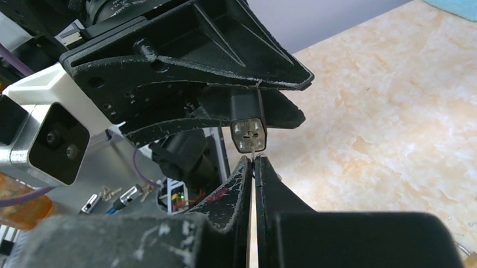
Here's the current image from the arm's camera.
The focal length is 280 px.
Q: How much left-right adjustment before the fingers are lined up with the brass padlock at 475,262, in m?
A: Right 0.257 metres
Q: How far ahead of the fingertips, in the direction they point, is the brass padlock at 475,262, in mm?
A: Around 8 millimetres
